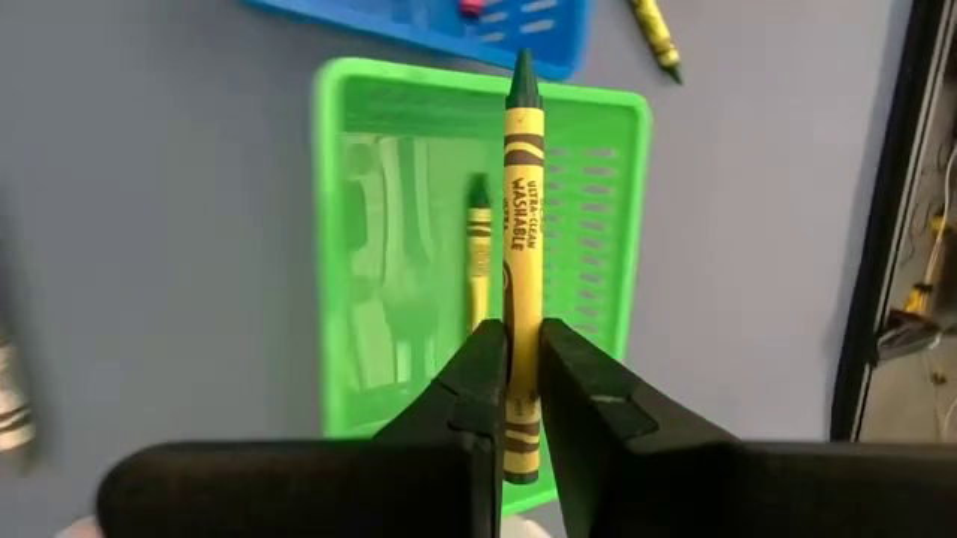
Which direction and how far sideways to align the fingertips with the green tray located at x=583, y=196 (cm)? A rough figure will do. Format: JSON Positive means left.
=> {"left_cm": -3}
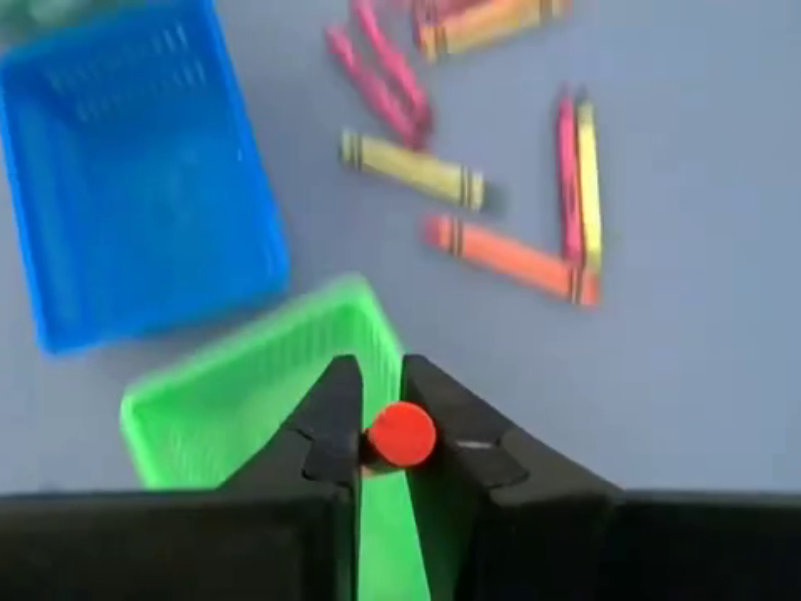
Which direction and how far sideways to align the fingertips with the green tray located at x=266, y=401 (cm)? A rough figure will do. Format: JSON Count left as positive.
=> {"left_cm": 4}
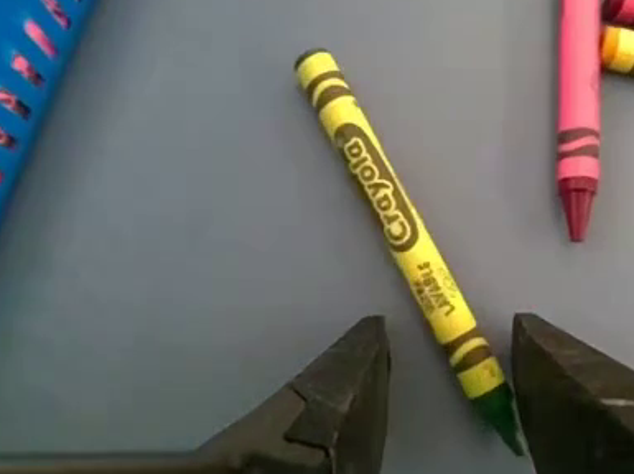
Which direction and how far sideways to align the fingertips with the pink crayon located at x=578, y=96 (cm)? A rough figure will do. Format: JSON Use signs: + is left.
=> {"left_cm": -3}
